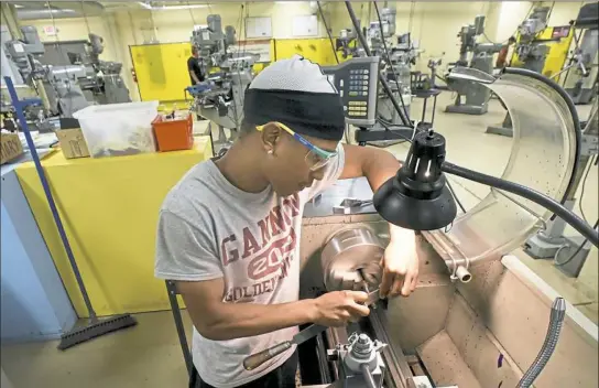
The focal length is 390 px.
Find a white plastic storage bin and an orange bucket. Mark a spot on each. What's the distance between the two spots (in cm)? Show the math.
White plastic storage bin: pixel (118, 128), depth ≈ 191.0 cm
Orange bucket: pixel (173, 133), depth ≈ 195.6 cm
Difference in the image plane ≈ 25.4 cm
Depth difference = 195.6 - 191.0 = 4.6 cm
Straight-line distance = √(difference in the image plane² + depth difference²) = √(25.4² + 4.6²) = 25.8 cm
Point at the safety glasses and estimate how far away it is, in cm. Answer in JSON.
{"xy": [314, 151], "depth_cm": 87.0}
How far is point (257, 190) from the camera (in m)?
0.991
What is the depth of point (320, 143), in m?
0.870
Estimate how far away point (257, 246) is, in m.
1.031
